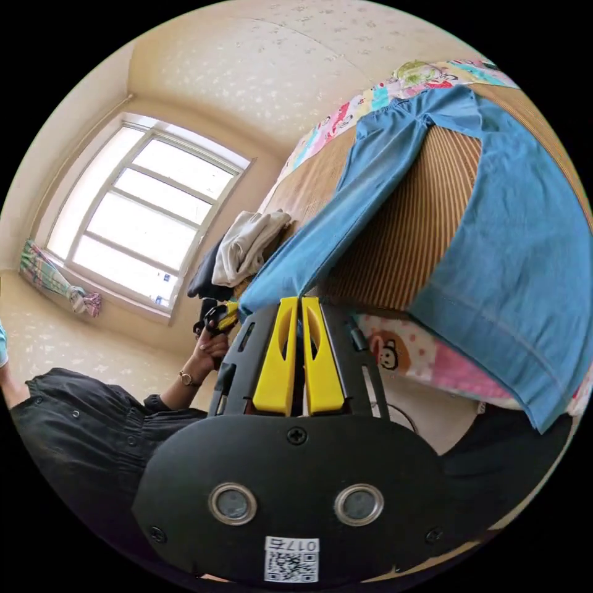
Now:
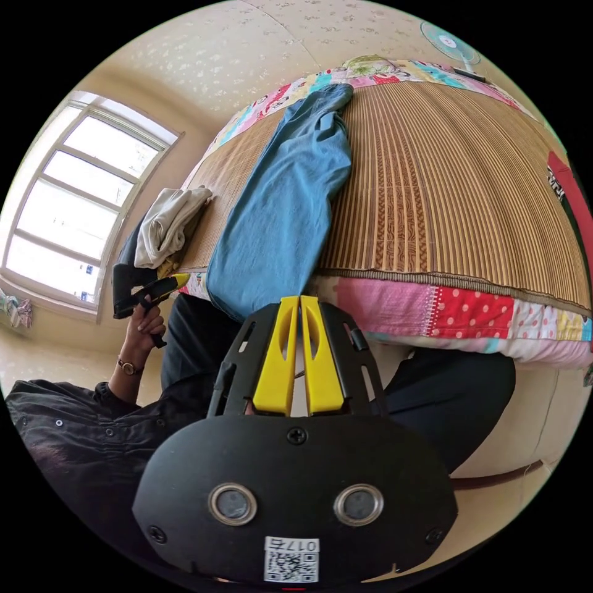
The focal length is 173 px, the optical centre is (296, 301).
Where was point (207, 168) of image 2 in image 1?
[283, 192]
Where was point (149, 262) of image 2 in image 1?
[226, 281]
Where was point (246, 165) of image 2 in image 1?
[324, 189]
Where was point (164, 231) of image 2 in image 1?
[243, 253]
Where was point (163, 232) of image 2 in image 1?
[242, 254]
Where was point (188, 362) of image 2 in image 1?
hidden
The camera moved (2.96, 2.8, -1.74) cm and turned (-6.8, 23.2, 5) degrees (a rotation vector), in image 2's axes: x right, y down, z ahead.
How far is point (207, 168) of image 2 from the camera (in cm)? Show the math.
Same point in image 1: (283, 192)
Lens distortion: too large to triangulate
Depth ≈ 67.7 cm
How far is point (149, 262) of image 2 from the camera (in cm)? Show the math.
Same point in image 1: (226, 281)
Lens distortion: too large to triangulate
Depth ≈ 43.2 cm
